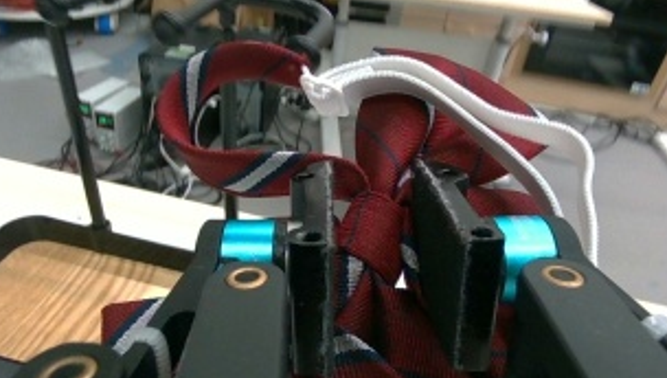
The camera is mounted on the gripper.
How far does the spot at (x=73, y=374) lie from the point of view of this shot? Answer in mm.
Approx. 55 mm

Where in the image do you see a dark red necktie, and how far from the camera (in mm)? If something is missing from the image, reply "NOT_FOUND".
(x=387, y=128), 105 mm

